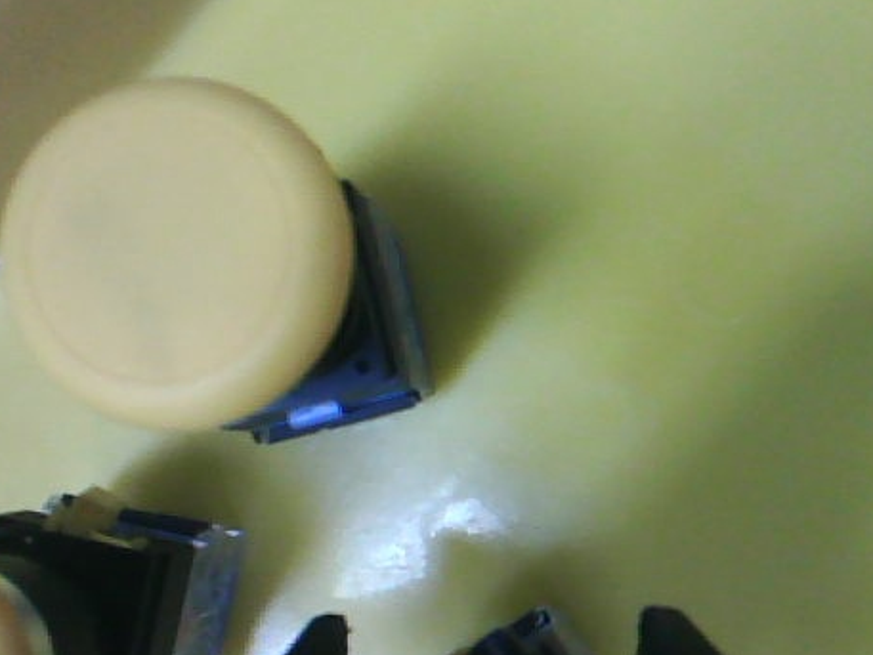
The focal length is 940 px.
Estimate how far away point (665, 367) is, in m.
0.171
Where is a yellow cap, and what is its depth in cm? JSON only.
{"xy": [178, 233], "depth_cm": 10.1}
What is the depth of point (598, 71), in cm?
17.4
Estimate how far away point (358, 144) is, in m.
0.178
